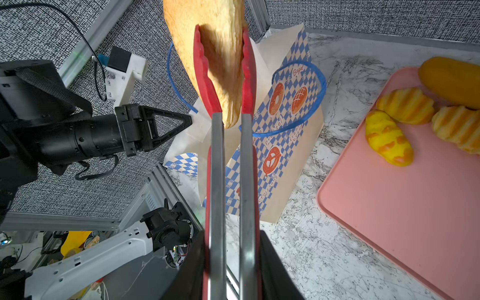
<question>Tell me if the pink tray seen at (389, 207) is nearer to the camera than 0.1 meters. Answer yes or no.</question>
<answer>No</answer>
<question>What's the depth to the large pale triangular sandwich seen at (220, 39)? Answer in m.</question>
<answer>Roughly 0.117 meters</answer>
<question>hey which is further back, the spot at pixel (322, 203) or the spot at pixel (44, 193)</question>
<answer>The spot at pixel (44, 193)</answer>
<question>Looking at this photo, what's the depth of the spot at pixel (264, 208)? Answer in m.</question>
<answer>Roughly 0.341 meters</answer>
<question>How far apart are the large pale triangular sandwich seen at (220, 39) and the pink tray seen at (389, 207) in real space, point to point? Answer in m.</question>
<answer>Roughly 0.423 meters</answer>
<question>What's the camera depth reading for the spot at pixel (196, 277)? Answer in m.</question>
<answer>Roughly 0.064 meters</answer>
